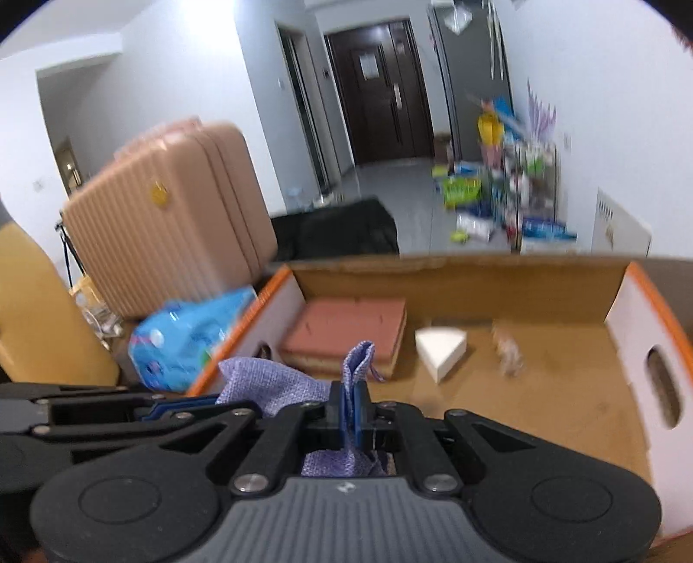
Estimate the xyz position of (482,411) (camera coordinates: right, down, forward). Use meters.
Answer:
(0.097, 0.071, 0.213)

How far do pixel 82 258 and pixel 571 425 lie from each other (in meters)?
0.627

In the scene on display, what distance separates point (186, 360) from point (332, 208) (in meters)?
0.793

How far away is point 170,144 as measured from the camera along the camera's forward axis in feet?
0.853

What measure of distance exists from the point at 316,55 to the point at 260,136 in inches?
80.25

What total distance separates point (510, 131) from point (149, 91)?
10.037ft

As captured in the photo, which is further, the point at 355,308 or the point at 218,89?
the point at 218,89

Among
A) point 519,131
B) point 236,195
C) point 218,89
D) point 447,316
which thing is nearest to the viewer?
point 447,316

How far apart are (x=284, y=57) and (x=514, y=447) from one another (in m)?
3.534

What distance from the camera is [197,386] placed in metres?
0.194

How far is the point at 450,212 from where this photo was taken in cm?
236.3

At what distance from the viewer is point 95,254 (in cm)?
36.0

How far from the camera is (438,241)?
2.032m

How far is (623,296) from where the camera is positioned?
20.4 cm

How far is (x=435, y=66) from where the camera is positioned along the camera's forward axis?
3.090 metres

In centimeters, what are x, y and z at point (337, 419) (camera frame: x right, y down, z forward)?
(-0.4, 3.4, 9.9)

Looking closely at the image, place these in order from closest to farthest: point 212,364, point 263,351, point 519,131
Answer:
point 212,364 → point 263,351 → point 519,131

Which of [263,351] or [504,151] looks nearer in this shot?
[263,351]

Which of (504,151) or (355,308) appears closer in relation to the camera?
(355,308)

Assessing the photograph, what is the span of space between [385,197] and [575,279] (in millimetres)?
2952

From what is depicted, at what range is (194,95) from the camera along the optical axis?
2.029m

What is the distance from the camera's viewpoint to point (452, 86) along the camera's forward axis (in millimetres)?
2006

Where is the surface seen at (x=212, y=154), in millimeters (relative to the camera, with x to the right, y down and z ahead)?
(-151, -177, 304)
